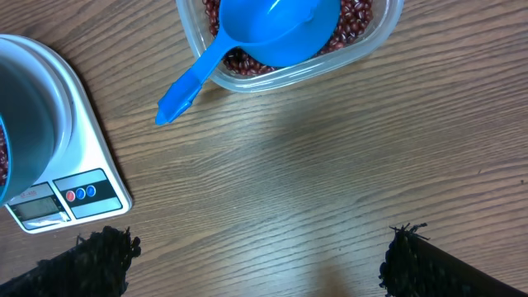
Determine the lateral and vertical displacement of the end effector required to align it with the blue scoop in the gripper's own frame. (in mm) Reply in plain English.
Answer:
It needs 18mm to the right and 61mm up.
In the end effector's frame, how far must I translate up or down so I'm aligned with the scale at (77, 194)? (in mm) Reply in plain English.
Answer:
It's 108mm down.
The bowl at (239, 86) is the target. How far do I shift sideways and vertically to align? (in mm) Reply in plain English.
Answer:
That's 18mm to the left and 28mm up.
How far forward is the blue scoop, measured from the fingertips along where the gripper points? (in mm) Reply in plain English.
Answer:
118mm or so.
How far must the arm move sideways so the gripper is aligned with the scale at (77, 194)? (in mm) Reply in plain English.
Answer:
Approximately 216mm to the left.
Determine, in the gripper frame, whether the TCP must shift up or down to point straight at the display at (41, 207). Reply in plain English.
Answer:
It's down in the gripper's frame.
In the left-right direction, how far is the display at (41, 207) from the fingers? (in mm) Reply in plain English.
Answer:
It comes to 268mm to the left.
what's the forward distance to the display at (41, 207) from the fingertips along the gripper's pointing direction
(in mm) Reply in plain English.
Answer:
Approximately 188mm.
